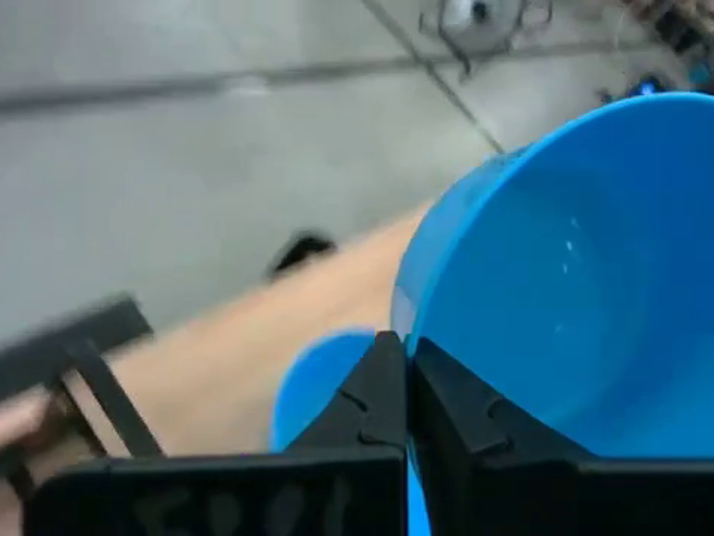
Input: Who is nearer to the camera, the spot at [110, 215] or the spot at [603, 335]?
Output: The spot at [603, 335]
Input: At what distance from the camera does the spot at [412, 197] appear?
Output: 2.21 m
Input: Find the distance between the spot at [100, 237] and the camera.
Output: 1.39 m
